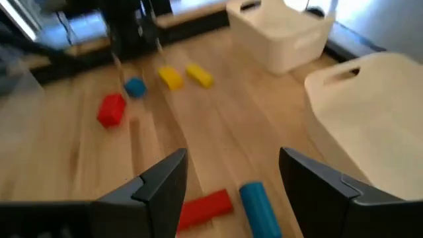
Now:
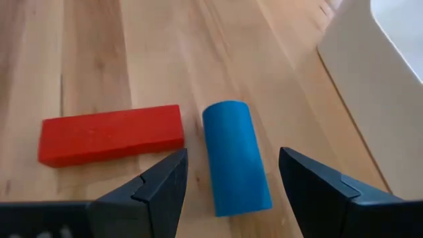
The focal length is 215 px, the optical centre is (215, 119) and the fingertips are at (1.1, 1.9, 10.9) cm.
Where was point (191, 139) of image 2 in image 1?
[236, 205]
